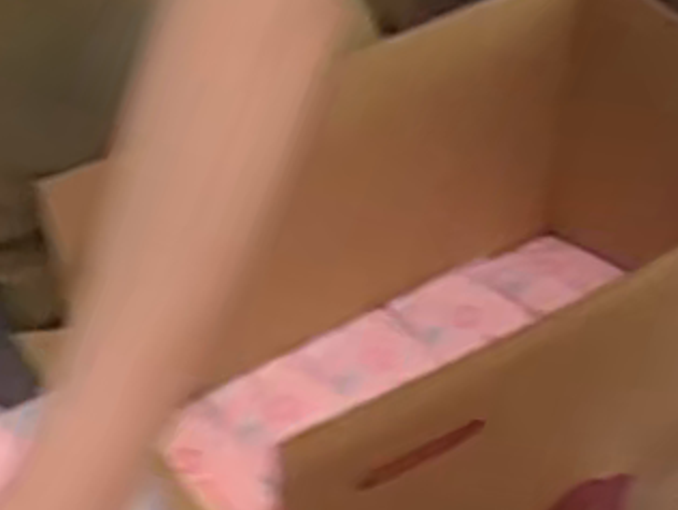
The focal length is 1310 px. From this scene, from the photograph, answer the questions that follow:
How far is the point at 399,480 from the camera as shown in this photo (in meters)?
0.739

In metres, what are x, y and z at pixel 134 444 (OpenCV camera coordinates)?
(-0.082, 0.076, 0.528)

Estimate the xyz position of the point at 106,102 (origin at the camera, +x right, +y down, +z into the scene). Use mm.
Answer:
(-132, -87, 757)

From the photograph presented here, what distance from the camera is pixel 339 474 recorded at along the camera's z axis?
707 millimetres

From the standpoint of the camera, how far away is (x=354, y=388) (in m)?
1.006

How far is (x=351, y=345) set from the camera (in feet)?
3.437

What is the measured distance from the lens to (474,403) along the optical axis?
0.724m

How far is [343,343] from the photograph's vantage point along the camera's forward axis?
3.449ft

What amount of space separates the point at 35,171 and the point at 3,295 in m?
0.110

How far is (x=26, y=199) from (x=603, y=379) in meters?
0.371

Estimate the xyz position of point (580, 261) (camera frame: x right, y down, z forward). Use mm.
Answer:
(205, 6, 1107)

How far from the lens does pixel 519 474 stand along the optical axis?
80.4 cm

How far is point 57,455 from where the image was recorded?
50.5 cm

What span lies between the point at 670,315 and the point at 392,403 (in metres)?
0.215

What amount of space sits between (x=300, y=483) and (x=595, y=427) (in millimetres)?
229

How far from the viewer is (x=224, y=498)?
37.10 inches

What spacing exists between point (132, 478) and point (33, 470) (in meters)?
0.047
